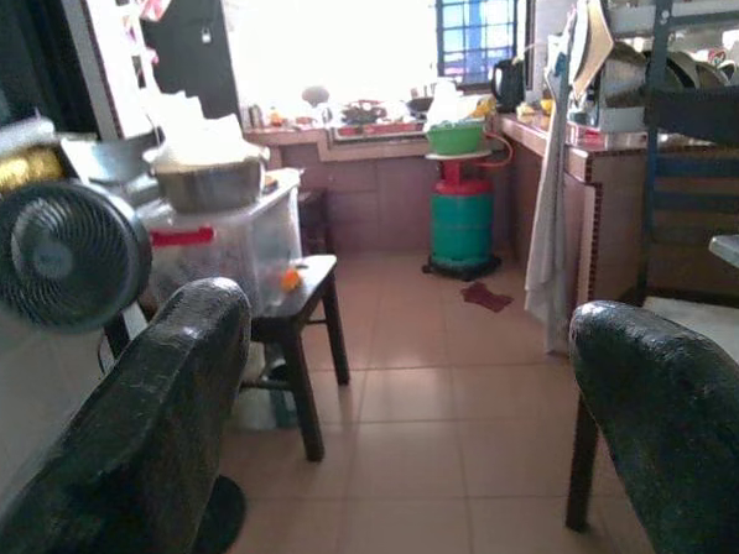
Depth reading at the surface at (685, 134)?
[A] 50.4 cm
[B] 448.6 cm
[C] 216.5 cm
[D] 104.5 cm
[D] 104.5 cm
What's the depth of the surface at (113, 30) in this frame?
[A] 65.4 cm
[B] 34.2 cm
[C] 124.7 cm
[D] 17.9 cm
[C] 124.7 cm
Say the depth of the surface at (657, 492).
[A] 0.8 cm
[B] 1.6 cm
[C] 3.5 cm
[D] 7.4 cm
[D] 7.4 cm
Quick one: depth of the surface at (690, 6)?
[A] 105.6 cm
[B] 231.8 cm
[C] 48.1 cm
[A] 105.6 cm
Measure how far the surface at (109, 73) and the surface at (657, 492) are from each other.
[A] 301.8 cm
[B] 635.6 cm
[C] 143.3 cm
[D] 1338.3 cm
[C] 143.3 cm
